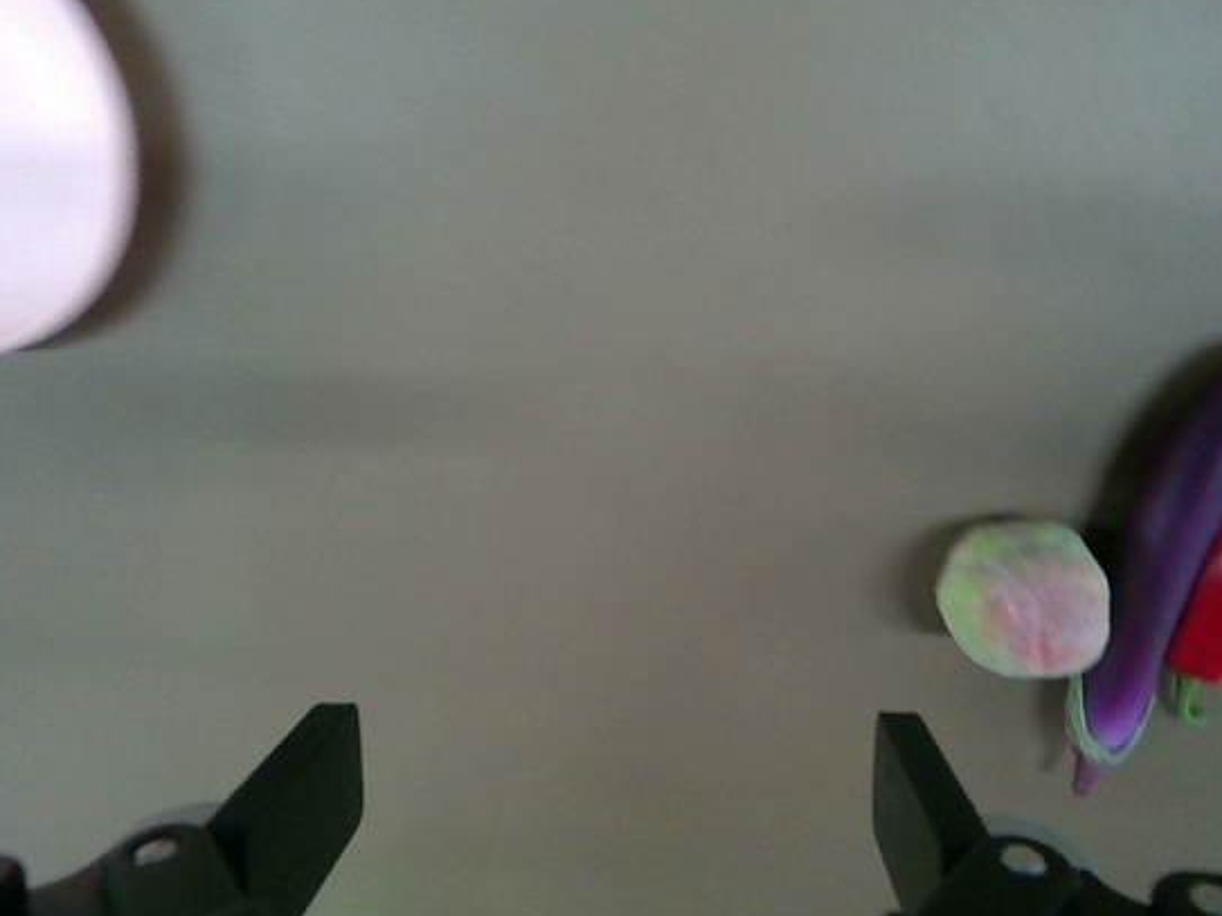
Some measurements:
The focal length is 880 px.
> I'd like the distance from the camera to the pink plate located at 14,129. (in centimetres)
37.1 centimetres
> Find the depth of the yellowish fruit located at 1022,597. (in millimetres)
401 millimetres
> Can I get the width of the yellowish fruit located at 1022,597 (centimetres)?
7.8 centimetres
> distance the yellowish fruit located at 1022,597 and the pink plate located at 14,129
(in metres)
0.490 metres
